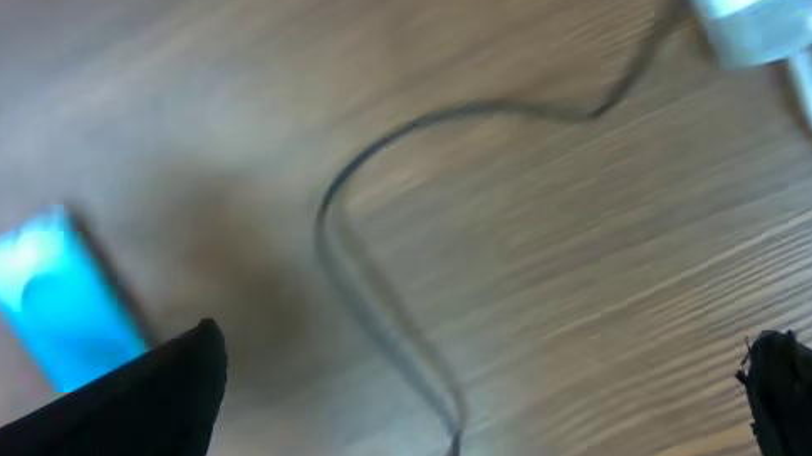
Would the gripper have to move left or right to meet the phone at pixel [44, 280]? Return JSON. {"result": "left"}
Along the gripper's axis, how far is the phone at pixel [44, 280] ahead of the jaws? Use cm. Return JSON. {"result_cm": 19.0}
